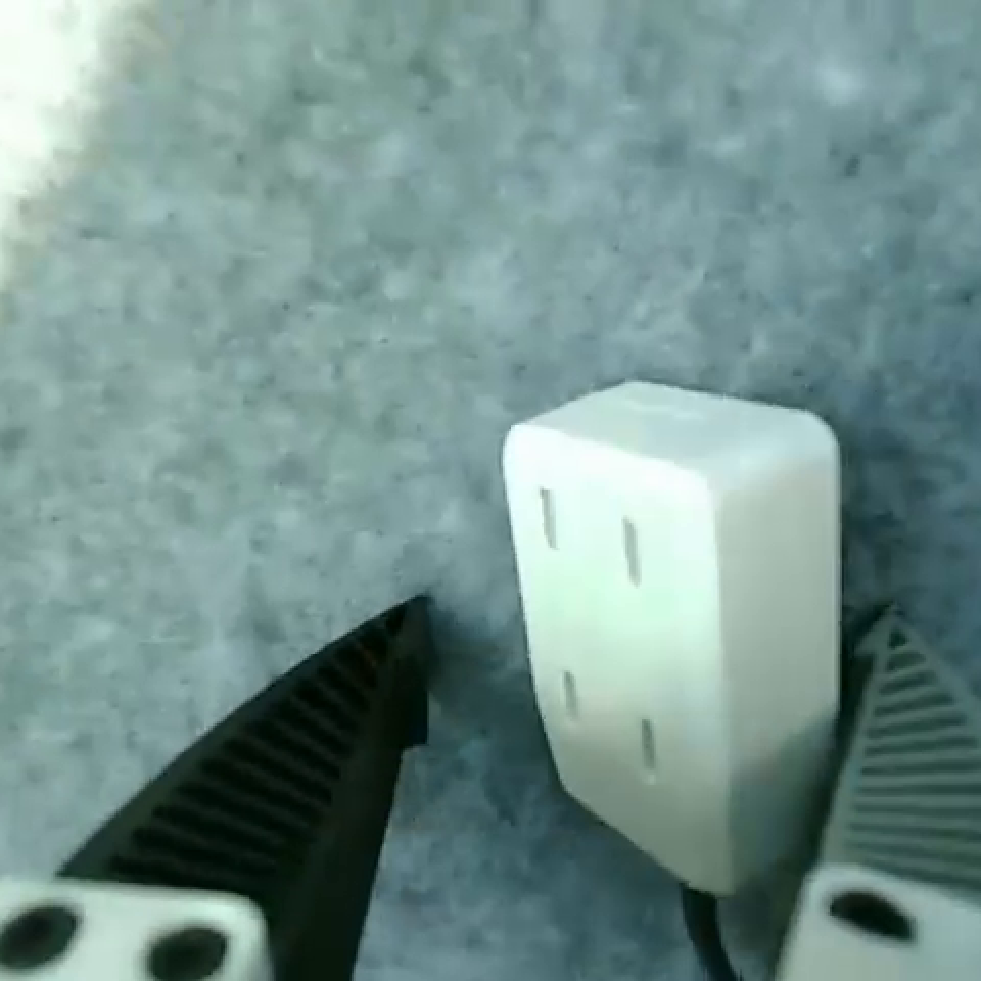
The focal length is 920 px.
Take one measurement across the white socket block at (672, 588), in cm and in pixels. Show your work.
Actual size ≈ 5.1 cm
Endpoints: (672, 389), (672, 869)
Size in the image = 869 - 389 = 480 px
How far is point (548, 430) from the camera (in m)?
0.093
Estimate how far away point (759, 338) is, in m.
0.098
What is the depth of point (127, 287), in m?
0.100
